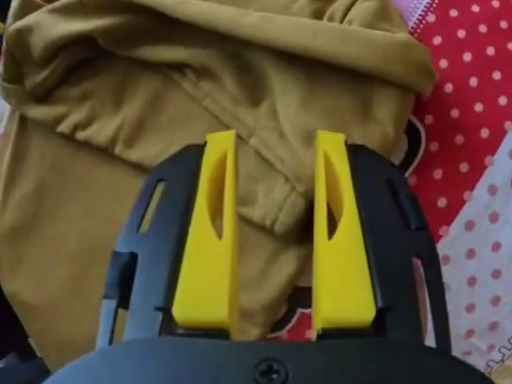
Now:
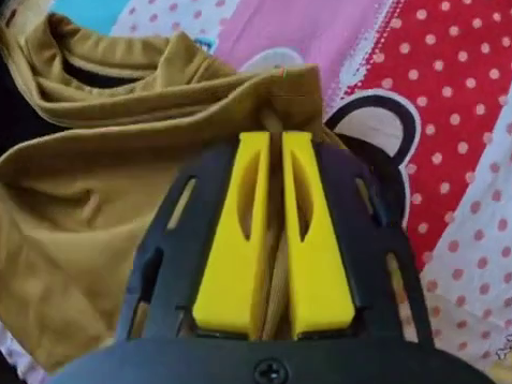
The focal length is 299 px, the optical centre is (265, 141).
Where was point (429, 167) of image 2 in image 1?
[430, 182]
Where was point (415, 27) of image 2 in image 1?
[430, 51]
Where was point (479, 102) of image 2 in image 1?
[484, 126]
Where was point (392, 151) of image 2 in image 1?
[396, 162]
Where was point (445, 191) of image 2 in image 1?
[442, 206]
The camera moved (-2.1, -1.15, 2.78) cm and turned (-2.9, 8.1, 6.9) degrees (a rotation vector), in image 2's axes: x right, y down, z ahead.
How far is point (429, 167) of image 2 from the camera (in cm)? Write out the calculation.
Match in image 1: (430, 182)
Lens distortion: too large to triangulate
Depth ~ 18.8 cm
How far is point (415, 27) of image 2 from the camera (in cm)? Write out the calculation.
Match in image 1: (430, 51)
Lens distortion: too large to triangulate
Depth ~ 19.9 cm
